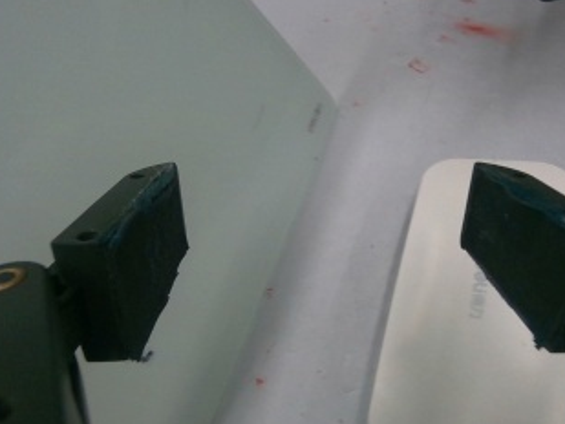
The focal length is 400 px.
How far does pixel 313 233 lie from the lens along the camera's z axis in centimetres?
21.1

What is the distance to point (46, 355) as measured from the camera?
5.5 cm

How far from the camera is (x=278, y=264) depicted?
210 mm

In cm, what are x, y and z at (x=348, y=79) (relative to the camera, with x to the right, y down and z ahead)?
(4.4, -8.9, 26.3)

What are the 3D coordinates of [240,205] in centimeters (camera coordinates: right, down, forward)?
(-2.0, -0.3, 19.6)

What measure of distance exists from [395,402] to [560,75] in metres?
0.189

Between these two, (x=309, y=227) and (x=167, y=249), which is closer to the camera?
(x=167, y=249)

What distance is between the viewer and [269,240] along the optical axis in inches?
8.18

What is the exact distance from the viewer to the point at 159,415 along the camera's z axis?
16.3 cm

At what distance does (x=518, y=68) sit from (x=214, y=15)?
0.168 metres

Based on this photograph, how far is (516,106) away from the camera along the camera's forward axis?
0.669 ft

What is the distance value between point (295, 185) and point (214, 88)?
68 millimetres

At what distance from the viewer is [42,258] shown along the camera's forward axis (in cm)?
12.9

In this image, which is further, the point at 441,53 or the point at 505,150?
the point at 441,53

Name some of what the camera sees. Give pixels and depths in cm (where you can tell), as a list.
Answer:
- board (53, 105): 14.2 cm
- block (454, 306)

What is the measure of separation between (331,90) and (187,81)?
11.6 centimetres

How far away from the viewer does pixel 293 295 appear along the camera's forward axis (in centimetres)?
19.7

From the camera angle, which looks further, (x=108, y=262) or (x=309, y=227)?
(x=309, y=227)
